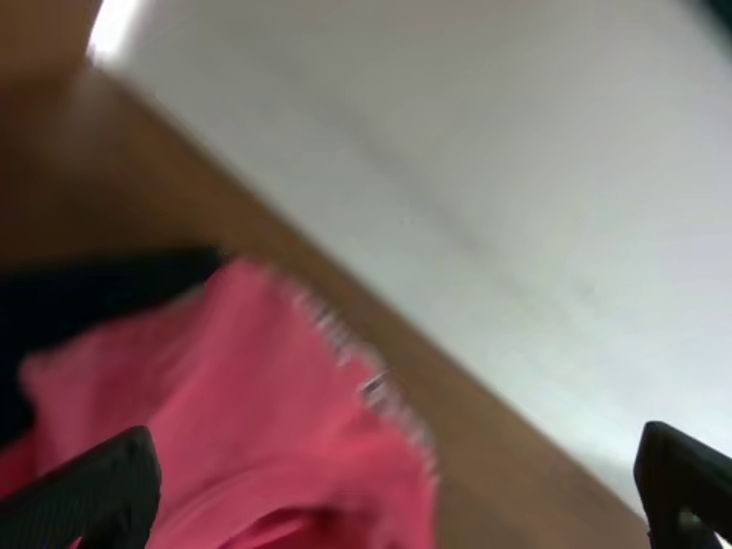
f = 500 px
(1) Which is farther out, the spot at column 514, row 96 or the spot at column 346, row 145?
Solution: The spot at column 346, row 145.
(2) is the spot at column 465, row 288 closer than 35 inches to the camera
Yes or no?
Solution: Yes
(3) Estimate how far from the lens the spot at column 706, row 314 is. (Unit: inches)
Solution: Close to 18.4 inches.
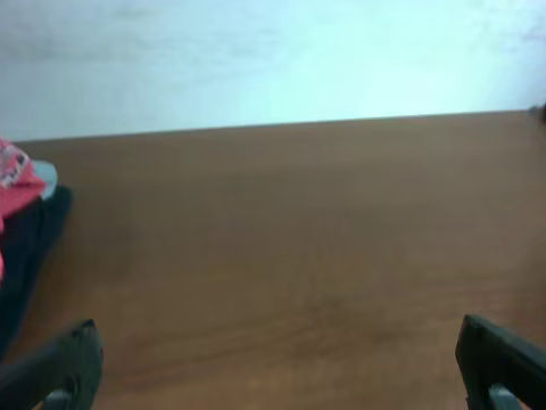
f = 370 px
(4) Which is farther out, the spot at column 324, row 199 or the spot at column 319, row 65?
Solution: The spot at column 319, row 65.
(5) is the spot at column 81, row 95 closer than 9.4 inches to the camera
Yes or no?
Solution: No
(6) Estimate how far from the lens the spot at column 513, row 18 is. (Unit: inches)
Solution: Close to 23.4 inches.
